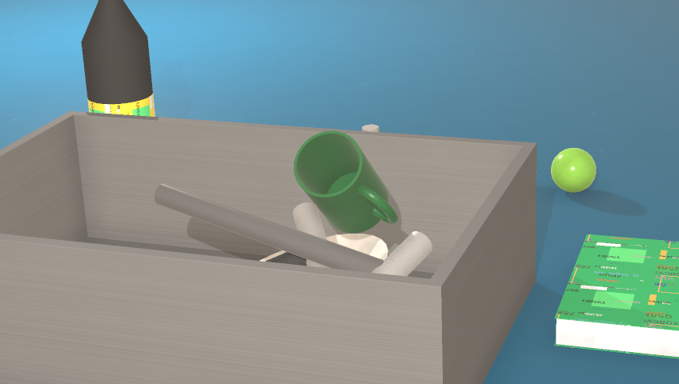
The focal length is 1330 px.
Camera distance of point (34, 346)?
1: 1.3 metres
2: 1.9 metres

1

How far are the ball located at (573, 170) and the hammer located at (294, 238) from each other?
1: 0.2 metres
2: 0.6 metres
3: 0.3 metres

2

Does the hammer located at (294, 238) fall at a range of less than 2.6 metres from the camera?
1: No
2: Yes

2

When you look at this photo, can you tell me which of the two, point (563, 126) or the ball located at (573, 170), is positioned farther away from the camera that took it?
1: point (563, 126)
2: the ball located at (573, 170)

1

Give me the depth of point (320, 123).
1: 2.2 metres
2: 4.3 metres

1

Relative to point (66, 216), how far back does point (395, 82) sit?
1: 0.7 metres
2: 0.4 metres
3: 2.3 metres
4: 1.3 metres

1

I'd like the distance from the camera to point (121, 242).
1: 7.2 metres
2: 3.5 metres
3: 14.9 metres
4: 1.7 metres

4

